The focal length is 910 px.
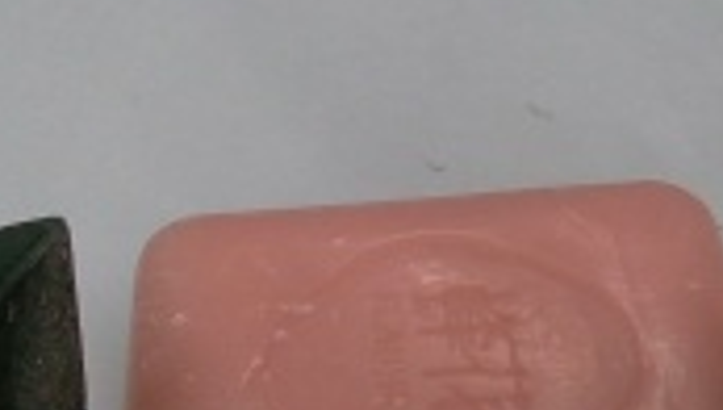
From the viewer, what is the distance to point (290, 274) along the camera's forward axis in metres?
0.11

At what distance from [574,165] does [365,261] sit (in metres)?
0.06

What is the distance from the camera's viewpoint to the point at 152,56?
175 mm

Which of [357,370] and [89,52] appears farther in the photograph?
[89,52]

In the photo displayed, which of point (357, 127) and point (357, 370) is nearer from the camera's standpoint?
point (357, 370)

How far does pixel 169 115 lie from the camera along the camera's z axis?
167 millimetres

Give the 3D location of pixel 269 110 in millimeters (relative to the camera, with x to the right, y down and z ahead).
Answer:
(-17, -17, 166)

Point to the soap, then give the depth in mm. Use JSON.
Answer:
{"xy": [457, 403], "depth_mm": 104}

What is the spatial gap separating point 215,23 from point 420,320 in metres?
0.09

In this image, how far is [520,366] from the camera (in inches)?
4.16

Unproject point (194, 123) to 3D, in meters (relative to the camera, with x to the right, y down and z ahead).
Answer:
(-0.030, -0.015, 0.165)

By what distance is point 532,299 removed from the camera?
0.362 feet

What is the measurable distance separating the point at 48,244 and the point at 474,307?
0.05 metres

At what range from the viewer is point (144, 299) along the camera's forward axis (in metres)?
0.11

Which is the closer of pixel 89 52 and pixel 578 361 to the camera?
pixel 578 361

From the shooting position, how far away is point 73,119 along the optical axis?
16.7cm

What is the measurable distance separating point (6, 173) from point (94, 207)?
0.02 metres

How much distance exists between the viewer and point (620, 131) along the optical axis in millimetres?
160
